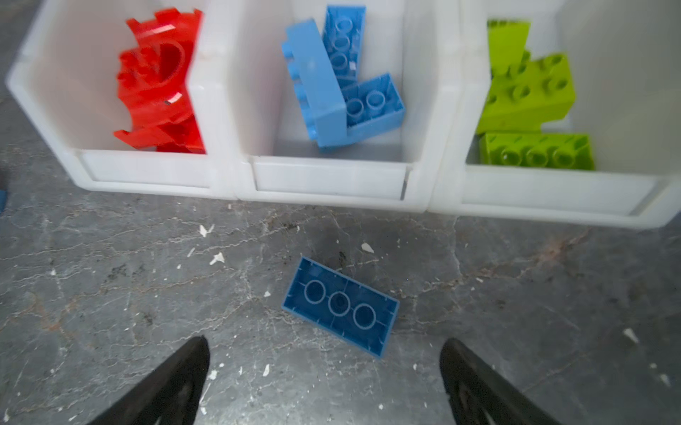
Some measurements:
> Which direction would be a mistaken instruction for sliding from the lime green lego at (521, 149) over to the blue brick at (327, 298) in this image, right or left?
right
> If this photo were rotated 360 degrees, which side would the lime green brick at (507, 33) be on, left or right?
right
> If the blue brick at (327, 298) and the lime green lego at (521, 149) were swept rightward together in the camera's view, which of the lime green lego at (521, 149) or the blue brick at (327, 298) would be at the back, liable to be bumped from behind?
the blue brick
> If fog creeps into the image from the bottom edge, which of the lime green lego at (521, 149) or the blue brick at (327, 298) is swallowed first?
the blue brick
> Cropping away the upper part of the picture bit by bit, which of the lime green lego at (521, 149) or the lime green brick at (507, 33) is the last to remain?
the lime green lego
